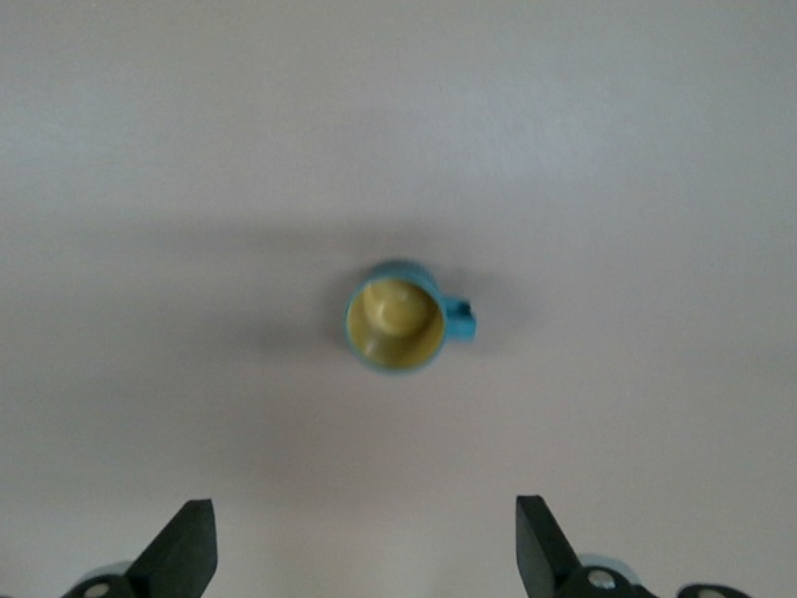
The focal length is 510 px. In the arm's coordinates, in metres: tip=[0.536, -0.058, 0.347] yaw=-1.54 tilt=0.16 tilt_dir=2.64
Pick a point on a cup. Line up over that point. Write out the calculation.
Cup: at (401, 320)
Where the gripper would land: (413, 294)
Gap right in the image: about -0.012 m
Gap up in the image: about -0.026 m
Image right, in the arm's axes = (cos(yaw), sin(yaw)) = (cos(-1.54), sin(-1.54)) = (0.031, -1.000)
Image up, in the arm's axes = (-sin(yaw), cos(yaw)) = (1.000, 0.031)
Move = gap right * image right + gap up * image up = -0.012 * (0.031, -1.000) + (-0.026) * (1.000, 0.031) = (-0.026, 0.011) m
Goal = tip + move = (0.536, -0.058) + (-0.026, 0.011) = (0.510, -0.047) m
Distance to move = sqrt((-0.026)^2 + 0.011^2) = 0.028 m
Lined up before moving (within 0.02 m)? 0.028 >= 0.02, so no
